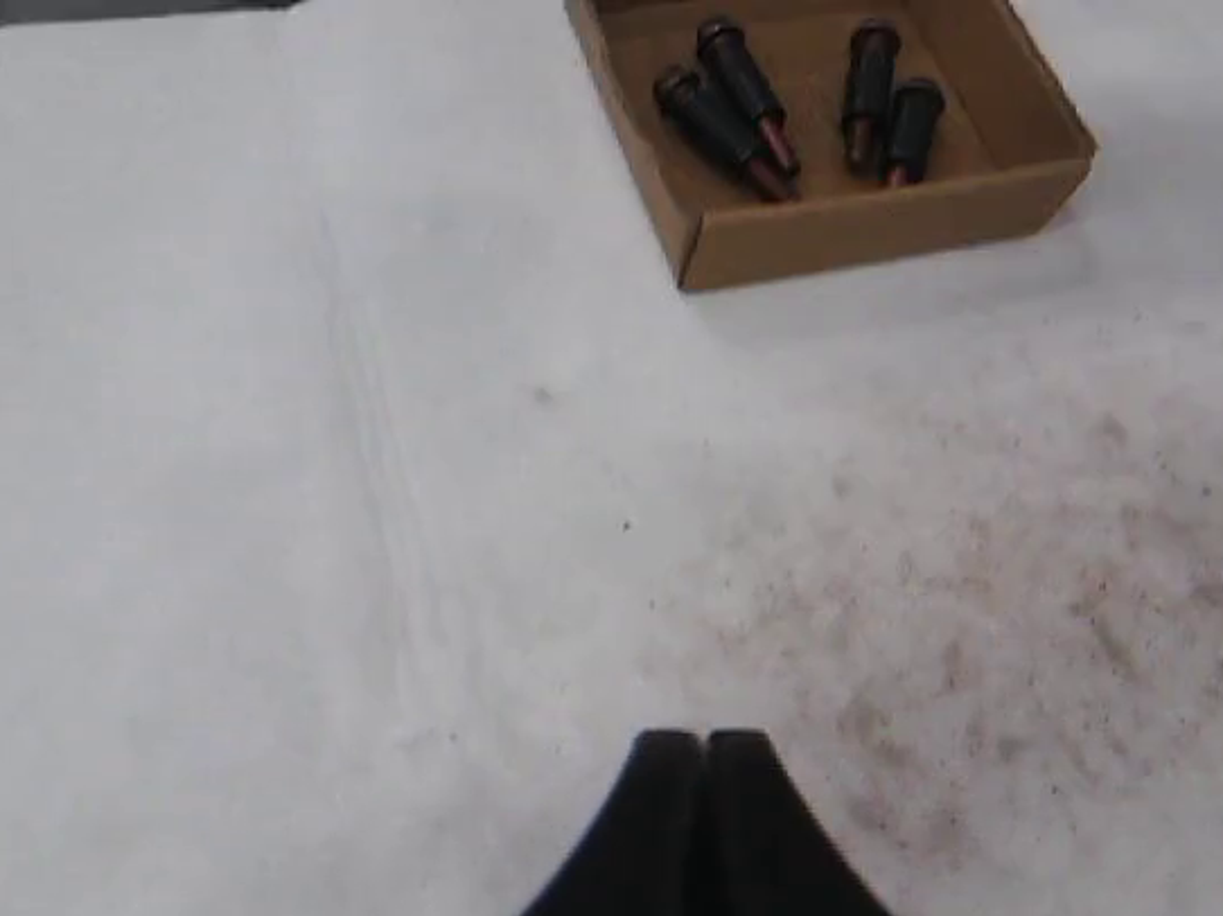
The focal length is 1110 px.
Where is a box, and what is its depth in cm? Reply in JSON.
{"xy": [1007, 102], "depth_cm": 44.1}
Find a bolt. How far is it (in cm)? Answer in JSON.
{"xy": [720, 50], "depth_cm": 43.2}
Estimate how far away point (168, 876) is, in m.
0.28
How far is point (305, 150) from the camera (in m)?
0.40
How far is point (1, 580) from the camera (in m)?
0.31
